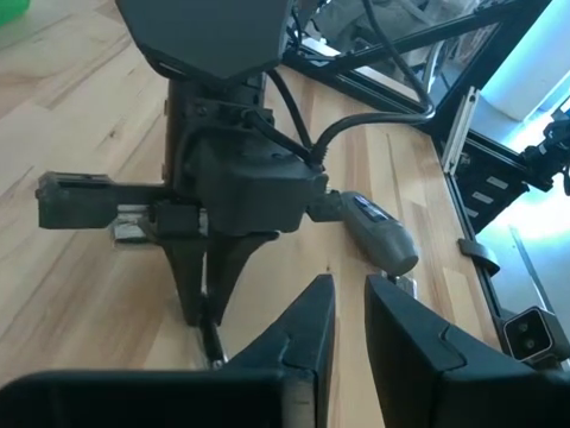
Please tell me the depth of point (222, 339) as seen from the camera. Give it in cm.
around 27 centimetres

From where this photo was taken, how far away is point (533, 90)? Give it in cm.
around 350 centimetres

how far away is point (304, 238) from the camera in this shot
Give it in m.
around 0.37 metres

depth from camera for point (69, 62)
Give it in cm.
around 42 centimetres

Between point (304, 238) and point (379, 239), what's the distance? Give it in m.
around 0.07 metres

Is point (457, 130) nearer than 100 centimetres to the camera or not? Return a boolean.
true

